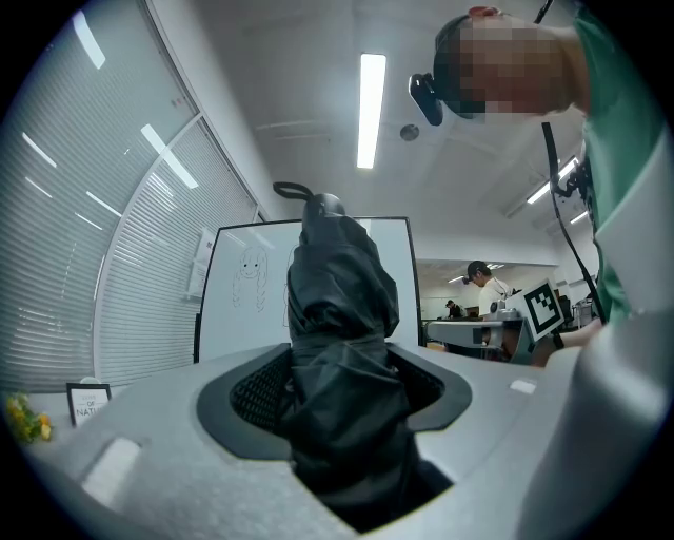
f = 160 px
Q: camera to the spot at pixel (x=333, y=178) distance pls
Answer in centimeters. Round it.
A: 267 centimeters
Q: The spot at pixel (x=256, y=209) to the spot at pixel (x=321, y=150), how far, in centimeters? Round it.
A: 142 centimeters
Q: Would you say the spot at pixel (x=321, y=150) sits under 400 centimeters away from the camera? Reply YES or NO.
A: YES
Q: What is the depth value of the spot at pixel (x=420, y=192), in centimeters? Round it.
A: 280 centimeters
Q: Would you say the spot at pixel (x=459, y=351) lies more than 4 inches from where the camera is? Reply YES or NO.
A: YES
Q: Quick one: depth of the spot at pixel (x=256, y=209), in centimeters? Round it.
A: 168 centimeters
